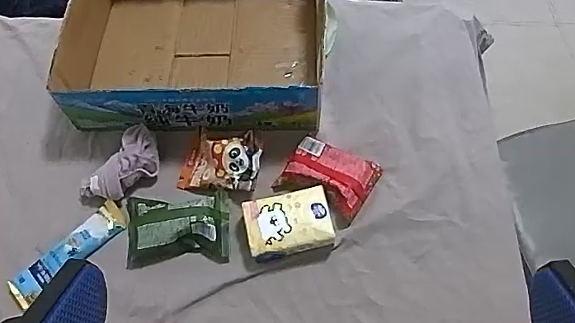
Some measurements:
If the robot pushed the red pack near (331, 176) sideways toward the green pouch near (178, 227), would it push to the left or right, as seen by the camera?
=> Left
From the viewpoint of someone facing the lens, which side is the green pouch near (178, 227) on when compared to the yellow tissue pack near (289, 224), right or left?
=> Right
If the wrist turned the camera away from the crumpled grey sock near (124, 170), would it be turning left or right?
=> Right
If this photo were mirrored by mistake, on which side of the yellow tissue pack near (289, 224) would the crumpled grey sock near (124, 170) appear, left or right?
=> Right
